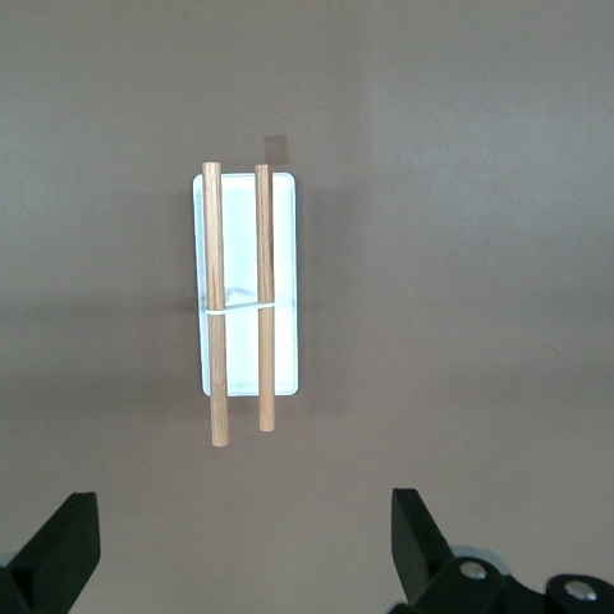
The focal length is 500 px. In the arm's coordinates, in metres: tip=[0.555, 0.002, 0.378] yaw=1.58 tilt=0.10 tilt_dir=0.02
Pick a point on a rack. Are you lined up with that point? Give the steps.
Rack: at (287, 257)
Spot straight below the gripper: (266, 326)
Gap right in the picture ~ 0.019 m
Gap up in the picture ~ 0.052 m
Picture right, in the arm's axes = (cos(yaw), sin(yaw)) = (cos(1.58), sin(1.58)) = (-0.009, 1.000)
Picture up, in the arm's axes = (-sin(yaw), cos(yaw)) = (-1.000, -0.009)
Move = gap right * picture right + gap up * picture up = 0.019 * (-0.009, 1.000) + 0.052 * (-1.000, -0.009) = (-0.052, 0.019) m
Target = tip + move = (0.555, 0.002) + (-0.052, 0.019) = (0.503, 0.021) m
Length of the move = sqrt((-0.052)**2 + 0.019**2) = 0.055 m
Lined up (within 0.02 m)? 0.055 >= 0.02, so no
